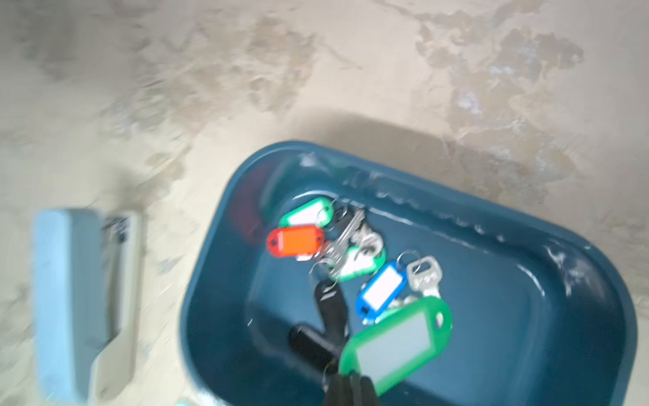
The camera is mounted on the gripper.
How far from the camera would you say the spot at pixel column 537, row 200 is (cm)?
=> 21.4 centimeters
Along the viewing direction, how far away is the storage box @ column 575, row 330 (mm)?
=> 166 millimeters
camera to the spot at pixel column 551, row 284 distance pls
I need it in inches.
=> 7.7 inches
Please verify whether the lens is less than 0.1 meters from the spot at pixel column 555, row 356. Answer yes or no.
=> No
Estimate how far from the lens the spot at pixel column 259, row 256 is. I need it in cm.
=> 25.6 centimeters
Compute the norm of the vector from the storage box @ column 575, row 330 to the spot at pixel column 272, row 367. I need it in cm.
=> 21.2 centimeters
